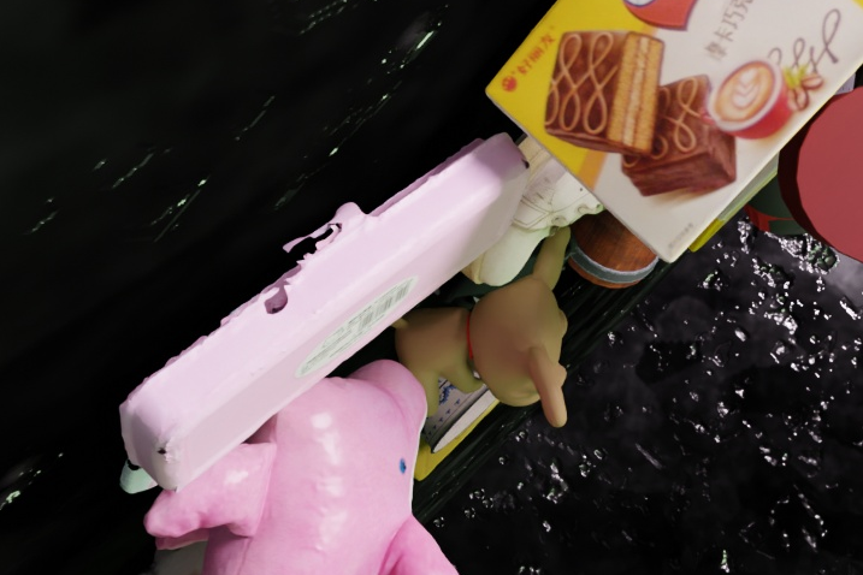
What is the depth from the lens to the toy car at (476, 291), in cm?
73.5
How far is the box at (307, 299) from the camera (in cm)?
49.5
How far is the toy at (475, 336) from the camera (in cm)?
65.7
